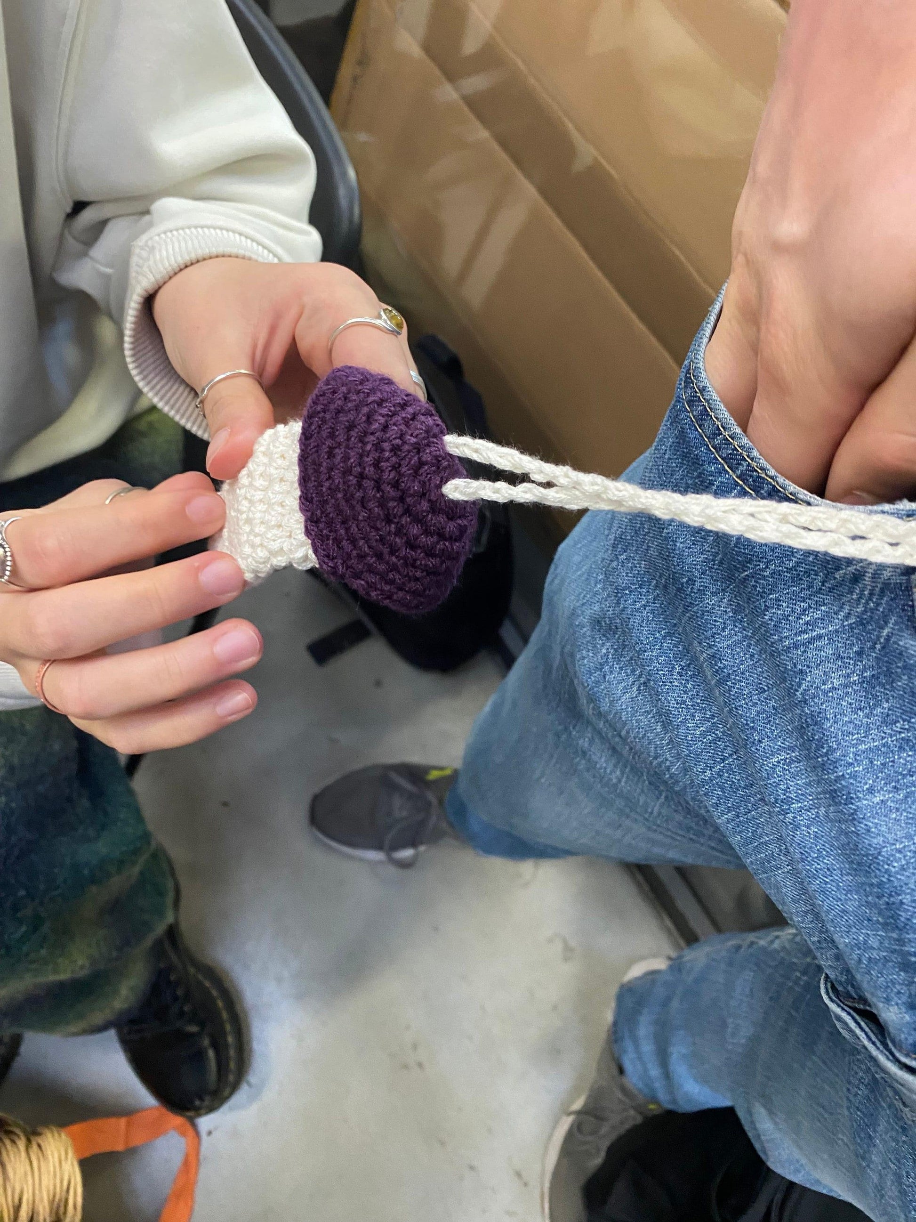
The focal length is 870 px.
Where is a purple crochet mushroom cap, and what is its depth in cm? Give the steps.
Location: (380, 493)
Edge pixels: (341, 366), (419, 612)
Apparent size = √((419 − 341)² + (612 − 366)²) = 258 px
True size ≈ 6.4 cm
Distance = focal length × true size / apparent size = 870 × 6.4 / 258 = 21.6 cm
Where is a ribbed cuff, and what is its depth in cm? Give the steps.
Location: (140, 312)
Edge pixels: (154, 402), (191, 229)
Apparent size = √((191 − 154)² + (402 − 229)²) = 177 px
True size ≈ 6.0 cm
Distance = focal length × true size / apparent size = 870 × 6.0 / 177 = 29.5 cm
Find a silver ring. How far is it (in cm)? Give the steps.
Location: (379, 321)
Edge pixels: (327, 341), (402, 317)
Apparent size = √((402 − 327)² + (341 − 317)²) = 79 px
True size ≈ 2.5 cm
Distance = focal length × true size / apparent size = 870 × 2.5 / 79 = 27.5 cm
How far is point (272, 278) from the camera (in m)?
0.283
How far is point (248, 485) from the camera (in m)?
0.242
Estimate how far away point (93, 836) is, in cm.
31.0
